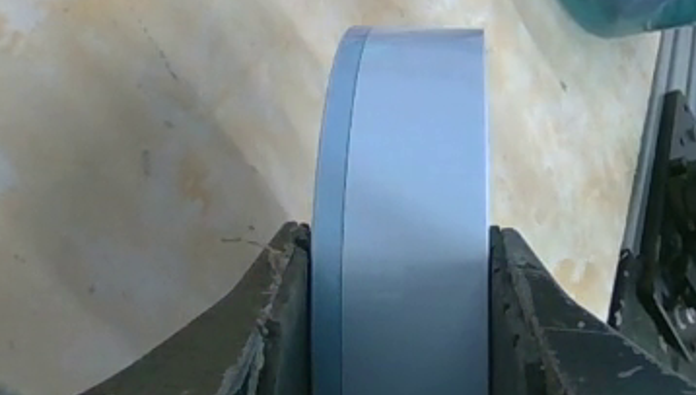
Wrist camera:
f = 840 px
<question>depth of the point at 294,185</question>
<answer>About 9.7 inches.</answer>
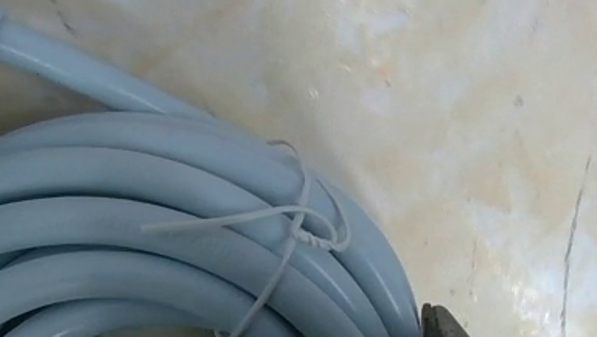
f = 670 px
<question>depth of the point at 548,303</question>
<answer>About 7.7 inches.</answer>
